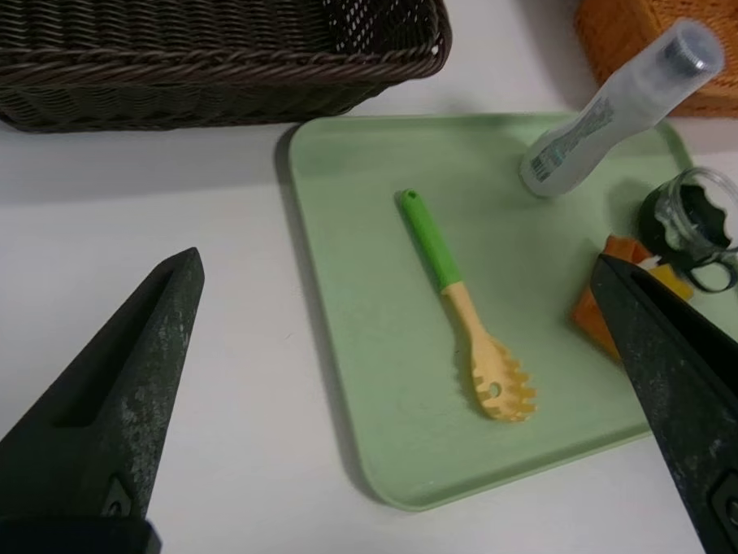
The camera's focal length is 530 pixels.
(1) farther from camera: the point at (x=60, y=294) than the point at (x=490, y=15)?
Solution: No
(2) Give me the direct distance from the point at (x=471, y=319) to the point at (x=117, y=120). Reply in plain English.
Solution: Close to 10.1 in.
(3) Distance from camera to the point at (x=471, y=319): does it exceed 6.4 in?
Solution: Yes
